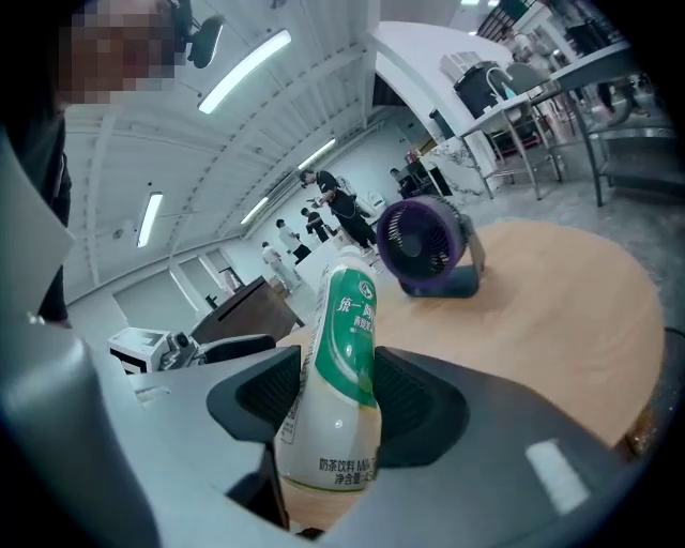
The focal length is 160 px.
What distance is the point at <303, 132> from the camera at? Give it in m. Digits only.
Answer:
2.94
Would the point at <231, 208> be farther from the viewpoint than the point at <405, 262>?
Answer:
yep
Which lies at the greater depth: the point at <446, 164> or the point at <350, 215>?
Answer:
point at <350, 215>
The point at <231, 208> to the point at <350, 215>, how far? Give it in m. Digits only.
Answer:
3.61
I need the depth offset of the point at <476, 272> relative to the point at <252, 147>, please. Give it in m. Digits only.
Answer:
-2.20
